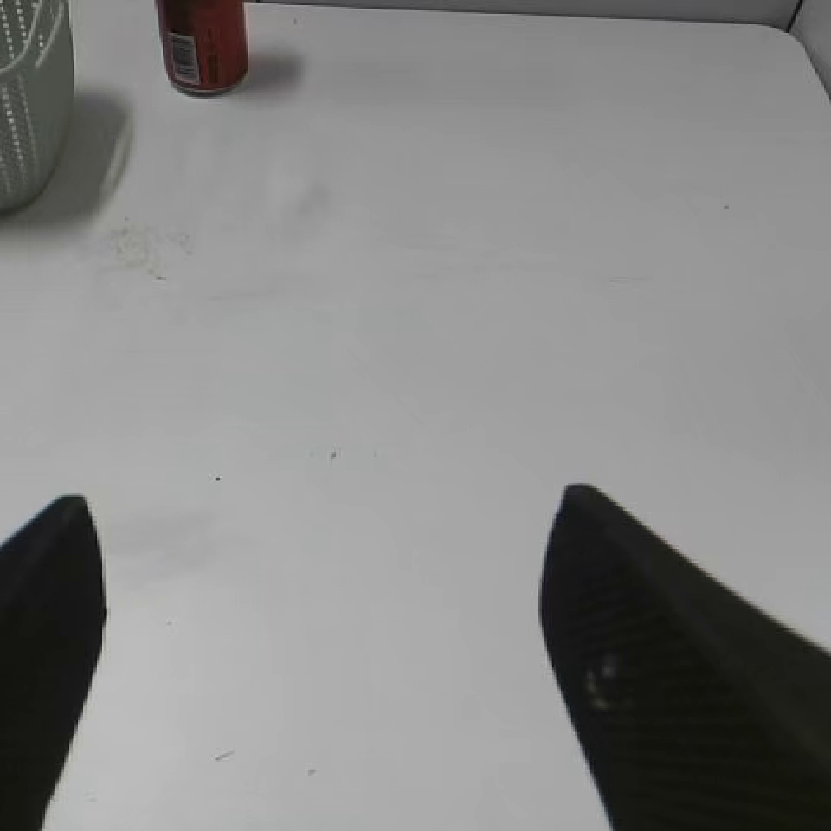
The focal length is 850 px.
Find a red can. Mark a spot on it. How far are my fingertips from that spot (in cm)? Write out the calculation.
Where the fingertips would meet: pixel (328, 562), depth ≈ 12.1 cm
Red can: pixel (203, 33), depth ≈ 52.5 cm
Ahead = object depth - fingertip depth = 52.5 - 12.1 = 40.4 cm
Right of the fingertips ≈ -8.0 cm
Down from the fingertips ≈ -24.1 cm
Total distance = sqrt(ahead^2 + right^2 + down^2) = sqrt(40.4^2 + (-8.0)^2 + (-24.1)^2) = 47.7 cm
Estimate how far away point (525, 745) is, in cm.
30.4
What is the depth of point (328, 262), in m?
0.467
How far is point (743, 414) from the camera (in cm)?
40.1
